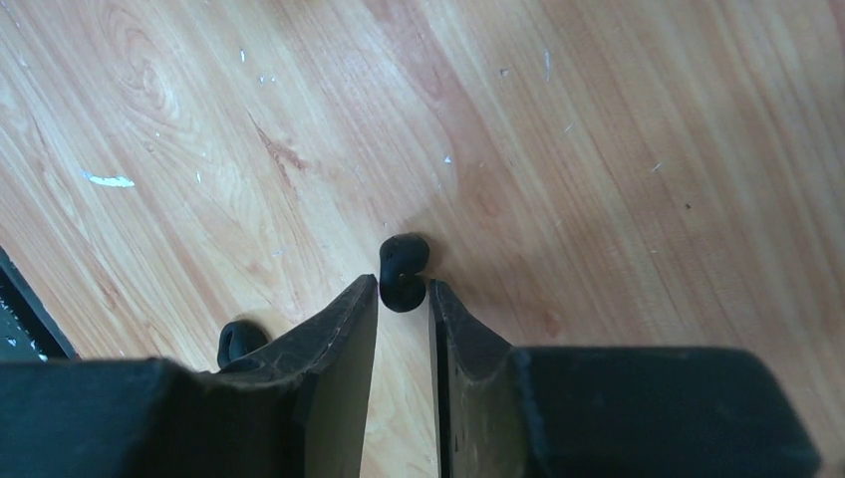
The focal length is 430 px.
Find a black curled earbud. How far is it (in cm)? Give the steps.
Position in the image: (403, 253)
Edges: (405, 234), (405, 311)
Apparent size = 311 - 234 = 77 px
True size ≈ 2.7 cm
Depth = focal length × true size / apparent size = 430 × 2.7 / 77 = 15.1 cm
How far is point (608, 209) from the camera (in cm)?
12.4
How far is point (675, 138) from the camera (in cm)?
11.3
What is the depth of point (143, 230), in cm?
19.7
